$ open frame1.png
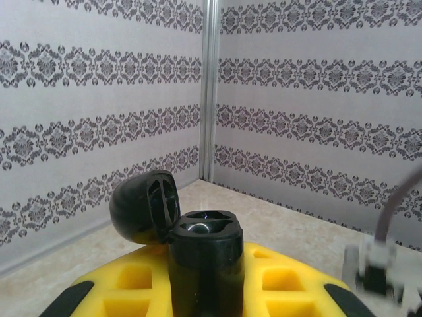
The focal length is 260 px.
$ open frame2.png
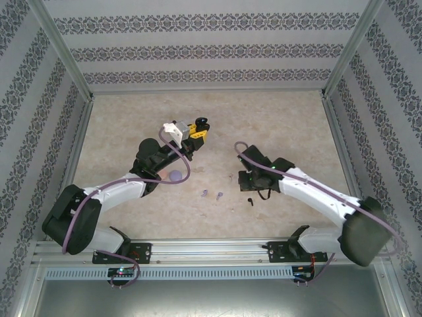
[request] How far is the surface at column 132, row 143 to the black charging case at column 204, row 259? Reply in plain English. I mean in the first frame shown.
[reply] Roughly 61.0 cm in a straight line.
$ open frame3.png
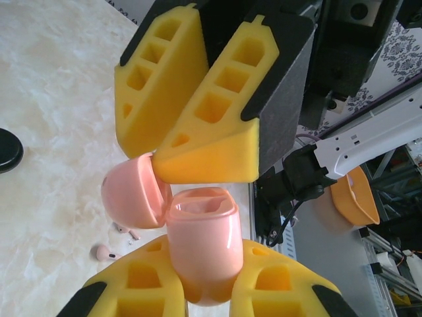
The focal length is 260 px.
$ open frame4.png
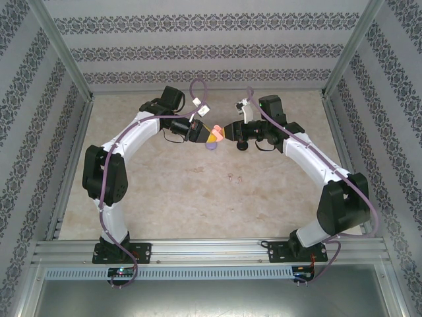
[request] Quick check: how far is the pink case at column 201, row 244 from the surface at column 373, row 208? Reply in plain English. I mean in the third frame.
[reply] Around 93.8 cm, point to point.
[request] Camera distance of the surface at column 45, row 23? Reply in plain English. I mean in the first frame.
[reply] The surface at column 45, row 23 sits about 43.4 cm away.
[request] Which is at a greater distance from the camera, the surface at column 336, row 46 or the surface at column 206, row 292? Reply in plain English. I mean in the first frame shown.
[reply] The surface at column 336, row 46 sits farther back.
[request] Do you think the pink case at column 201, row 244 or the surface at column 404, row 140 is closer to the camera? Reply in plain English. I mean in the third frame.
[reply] The pink case at column 201, row 244 is nearer the lens.
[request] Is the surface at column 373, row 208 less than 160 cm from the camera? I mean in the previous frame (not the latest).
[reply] yes
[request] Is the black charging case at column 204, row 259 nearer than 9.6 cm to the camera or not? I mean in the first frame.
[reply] yes
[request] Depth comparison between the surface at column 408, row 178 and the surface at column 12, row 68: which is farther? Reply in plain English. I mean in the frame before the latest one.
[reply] Probably the surface at column 408, row 178.
